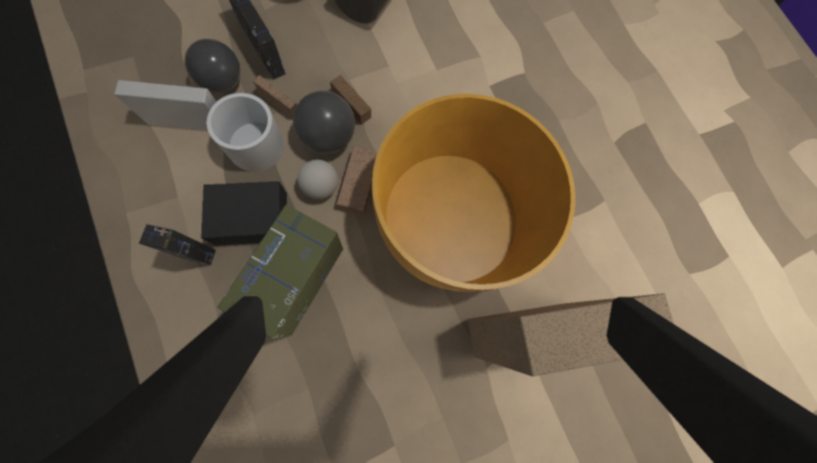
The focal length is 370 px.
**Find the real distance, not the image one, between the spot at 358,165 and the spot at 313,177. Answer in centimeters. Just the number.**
5.7

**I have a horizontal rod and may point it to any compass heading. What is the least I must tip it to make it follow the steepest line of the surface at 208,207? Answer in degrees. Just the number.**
0

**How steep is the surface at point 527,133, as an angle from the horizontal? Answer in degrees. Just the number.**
88

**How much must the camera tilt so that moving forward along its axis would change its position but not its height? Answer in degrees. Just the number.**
75

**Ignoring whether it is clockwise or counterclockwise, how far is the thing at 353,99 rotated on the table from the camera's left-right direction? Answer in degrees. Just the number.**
49

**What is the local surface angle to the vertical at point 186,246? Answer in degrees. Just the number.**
0

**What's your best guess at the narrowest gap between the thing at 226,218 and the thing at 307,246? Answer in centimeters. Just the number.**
0.5

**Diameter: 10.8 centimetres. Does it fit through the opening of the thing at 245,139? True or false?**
False.

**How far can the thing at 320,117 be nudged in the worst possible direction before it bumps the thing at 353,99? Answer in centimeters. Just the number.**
1.0

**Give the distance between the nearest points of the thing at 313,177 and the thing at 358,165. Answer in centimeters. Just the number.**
0.5

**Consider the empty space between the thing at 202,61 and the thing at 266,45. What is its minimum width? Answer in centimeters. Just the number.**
2.6

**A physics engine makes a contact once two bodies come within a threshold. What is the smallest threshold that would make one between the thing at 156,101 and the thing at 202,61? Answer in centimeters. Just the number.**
2.1

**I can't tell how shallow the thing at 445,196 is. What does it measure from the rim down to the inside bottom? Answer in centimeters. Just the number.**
10.1

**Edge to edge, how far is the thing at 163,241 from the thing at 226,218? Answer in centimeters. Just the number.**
0.4

